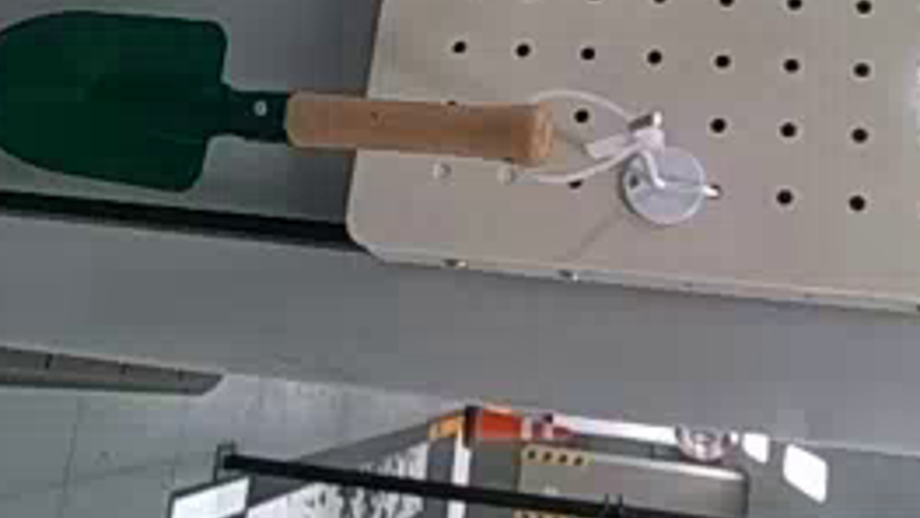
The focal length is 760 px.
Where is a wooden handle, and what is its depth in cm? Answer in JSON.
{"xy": [491, 131], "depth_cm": 23.9}
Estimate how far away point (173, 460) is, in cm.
198.2
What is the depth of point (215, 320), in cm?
37.0
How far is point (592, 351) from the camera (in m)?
0.343
